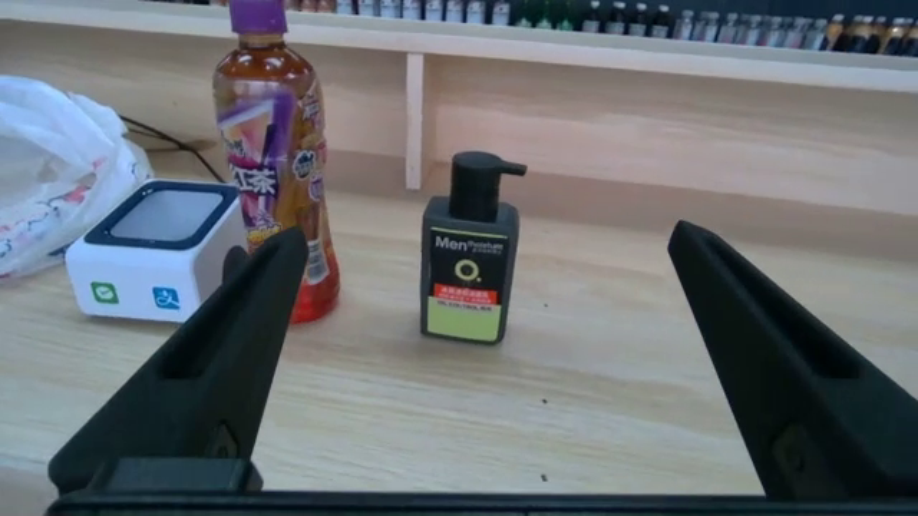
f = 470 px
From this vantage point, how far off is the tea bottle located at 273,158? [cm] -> 28.4 centimeters
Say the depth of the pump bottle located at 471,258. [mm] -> 306 millimeters
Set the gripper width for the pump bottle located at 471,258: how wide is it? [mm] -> 62 millimeters
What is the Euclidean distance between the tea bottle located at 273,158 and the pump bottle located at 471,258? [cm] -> 13.8 centimeters
